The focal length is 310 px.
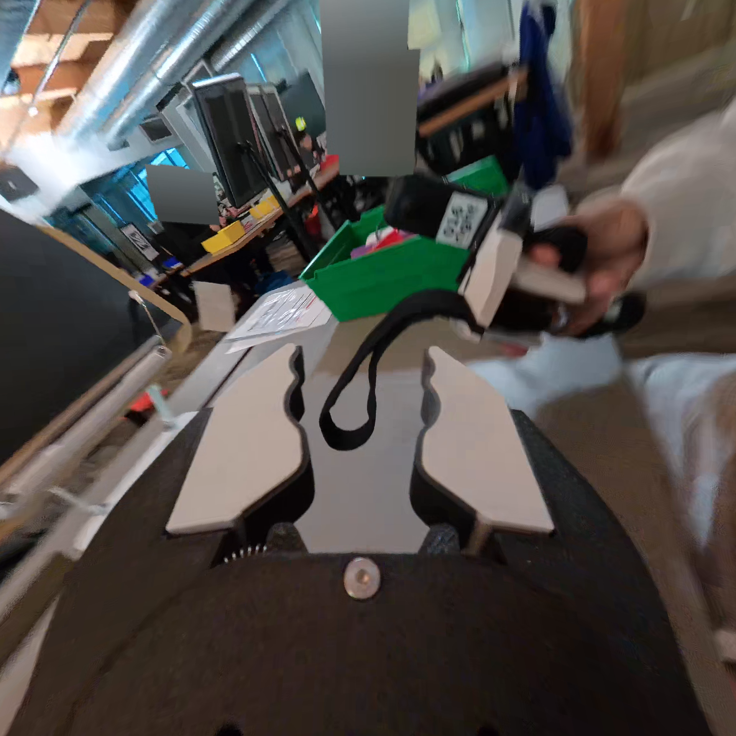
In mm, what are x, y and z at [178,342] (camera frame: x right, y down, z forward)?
(-260, -35, 422)

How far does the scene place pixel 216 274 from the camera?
8.461 ft

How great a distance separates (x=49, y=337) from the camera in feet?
1.113

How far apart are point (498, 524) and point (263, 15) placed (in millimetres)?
7433

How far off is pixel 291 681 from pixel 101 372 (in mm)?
431

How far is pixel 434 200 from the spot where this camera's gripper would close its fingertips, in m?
0.170

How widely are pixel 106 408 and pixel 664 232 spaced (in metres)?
0.527

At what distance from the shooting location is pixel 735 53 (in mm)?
2440

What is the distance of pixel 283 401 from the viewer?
9.3 centimetres

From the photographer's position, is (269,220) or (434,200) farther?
(269,220)

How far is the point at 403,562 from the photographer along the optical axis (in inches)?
2.04

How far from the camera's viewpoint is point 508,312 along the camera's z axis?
17.9cm

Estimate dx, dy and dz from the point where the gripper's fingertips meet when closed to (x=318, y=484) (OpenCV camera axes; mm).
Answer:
(-48, 125, 163)

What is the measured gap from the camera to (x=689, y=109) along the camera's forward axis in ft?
6.938

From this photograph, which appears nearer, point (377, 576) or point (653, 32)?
point (377, 576)

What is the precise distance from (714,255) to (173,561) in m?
0.359

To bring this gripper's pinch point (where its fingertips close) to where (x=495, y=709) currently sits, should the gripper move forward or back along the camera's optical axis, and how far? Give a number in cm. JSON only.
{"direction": "back", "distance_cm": 10.6}

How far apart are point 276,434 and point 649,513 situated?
220 millimetres

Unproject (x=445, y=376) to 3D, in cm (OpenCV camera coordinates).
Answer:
(2.6, 0.3, 10.4)

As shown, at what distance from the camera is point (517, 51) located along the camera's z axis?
4.680 meters

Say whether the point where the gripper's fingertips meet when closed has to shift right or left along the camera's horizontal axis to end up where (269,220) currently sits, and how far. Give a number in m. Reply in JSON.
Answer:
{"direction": "left", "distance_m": 0.759}

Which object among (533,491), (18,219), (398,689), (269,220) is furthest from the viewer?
(269,220)

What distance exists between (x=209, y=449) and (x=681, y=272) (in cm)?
33.6

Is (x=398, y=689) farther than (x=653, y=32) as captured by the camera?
No

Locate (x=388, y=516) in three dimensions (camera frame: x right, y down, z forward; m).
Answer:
(0.017, 0.120, 0.250)

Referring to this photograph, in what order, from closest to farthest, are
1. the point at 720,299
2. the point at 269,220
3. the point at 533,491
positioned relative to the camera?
1. the point at 533,491
2. the point at 720,299
3. the point at 269,220

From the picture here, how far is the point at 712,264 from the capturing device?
23.2 cm
